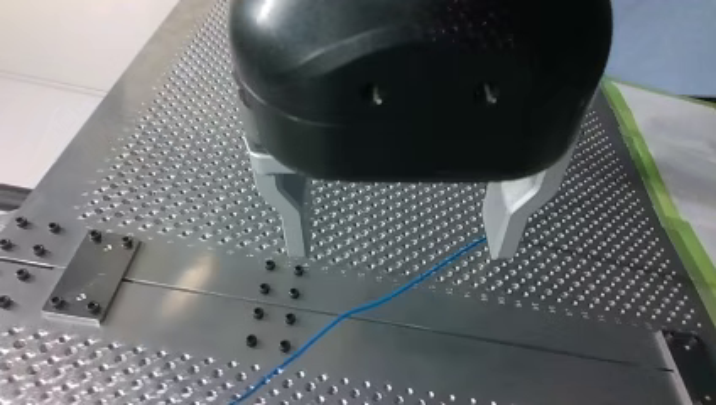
Behind the spot at (51, 383), at a greater camera distance, sits the spot at (222, 144), by 10 inches.
Of the spot at (122, 313) and the spot at (634, 230), the camera is farther from the spot at (634, 230).
Relative to the camera, the spot at (9, 206) sits at a depth of 22 inches.
In the depth comparison of the spot at (563, 287) and the spot at (193, 301), the closer one is the spot at (193, 301).
distance from the spot at (222, 144) to the spot at (634, 230) is roughly 22 inches
